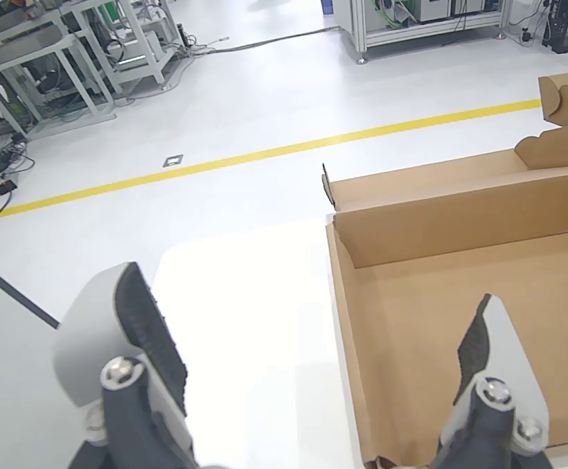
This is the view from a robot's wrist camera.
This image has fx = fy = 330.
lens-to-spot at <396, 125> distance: 2.05 metres
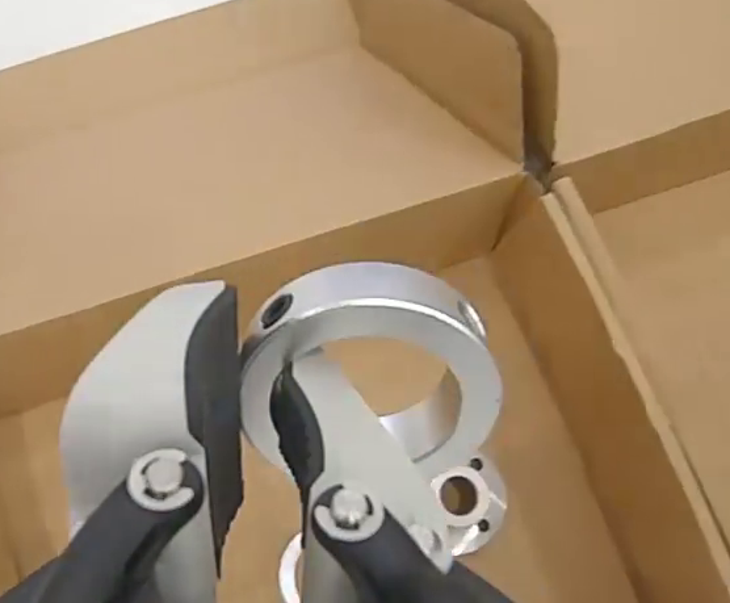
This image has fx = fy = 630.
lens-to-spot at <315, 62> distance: 0.46 metres
